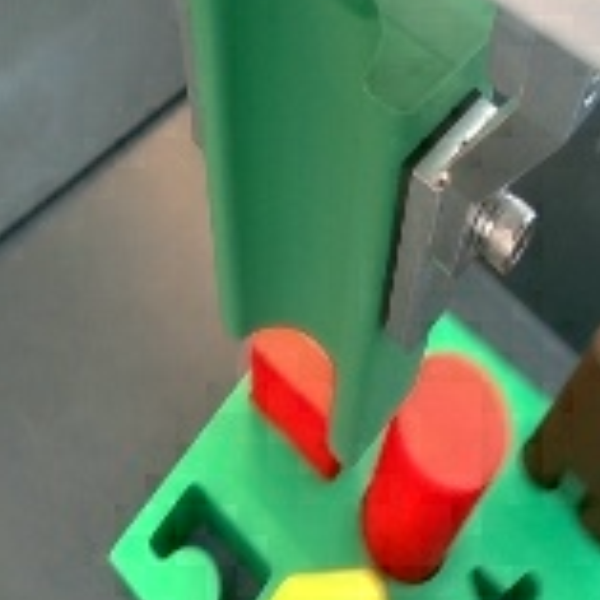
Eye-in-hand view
<question>From the camera, how far is point (300, 364)? Use millimeters.</question>
<answer>325</answer>
<question>Could you work out the distance between point (510, 533) and point (89, 9)? Use millimeters.</question>
<answer>448</answer>
<question>Which is the far one, point (510, 533) or point (89, 9)?</question>
<answer>point (89, 9)</answer>
<question>closer to camera: point (441, 445) or point (322, 277)?</question>
<answer>point (322, 277)</answer>
